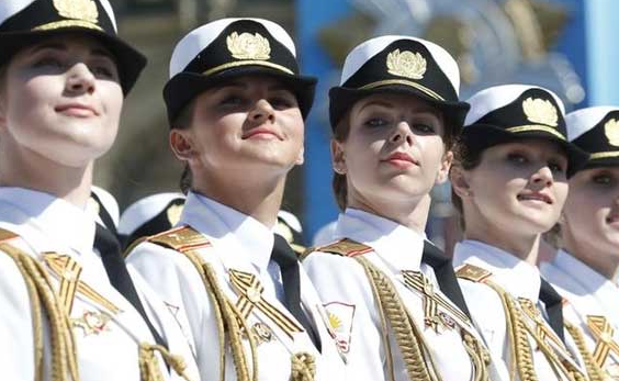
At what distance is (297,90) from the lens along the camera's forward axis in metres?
10.2

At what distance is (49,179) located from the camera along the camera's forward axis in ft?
30.2

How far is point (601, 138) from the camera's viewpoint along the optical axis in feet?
43.6

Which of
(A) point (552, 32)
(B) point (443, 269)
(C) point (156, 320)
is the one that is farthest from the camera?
(A) point (552, 32)

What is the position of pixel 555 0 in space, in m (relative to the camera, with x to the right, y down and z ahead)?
(2.05, -1.58, 33.98)

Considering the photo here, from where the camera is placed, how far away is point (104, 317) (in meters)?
8.98

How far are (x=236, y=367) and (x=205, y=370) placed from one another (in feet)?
0.50

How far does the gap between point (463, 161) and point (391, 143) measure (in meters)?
1.40

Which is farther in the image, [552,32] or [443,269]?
[552,32]

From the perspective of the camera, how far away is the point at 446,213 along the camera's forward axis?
31909mm

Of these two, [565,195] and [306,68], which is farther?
[306,68]

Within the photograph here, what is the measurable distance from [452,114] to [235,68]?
103 cm

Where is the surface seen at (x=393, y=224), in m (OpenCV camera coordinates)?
(0.22, 0.09, 10.90)

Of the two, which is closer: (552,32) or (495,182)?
(495,182)

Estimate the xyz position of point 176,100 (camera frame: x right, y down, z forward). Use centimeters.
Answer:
(-34, -23, 1030)

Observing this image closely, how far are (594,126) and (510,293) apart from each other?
1.78 m

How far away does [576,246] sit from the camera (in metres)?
13.2

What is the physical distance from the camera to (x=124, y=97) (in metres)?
9.54

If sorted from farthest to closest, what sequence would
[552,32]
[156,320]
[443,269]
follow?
[552,32] > [443,269] > [156,320]

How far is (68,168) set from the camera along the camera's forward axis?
9225 millimetres

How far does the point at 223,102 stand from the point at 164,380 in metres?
1.34

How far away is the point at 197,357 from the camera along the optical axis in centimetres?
965

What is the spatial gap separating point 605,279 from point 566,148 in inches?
42.9
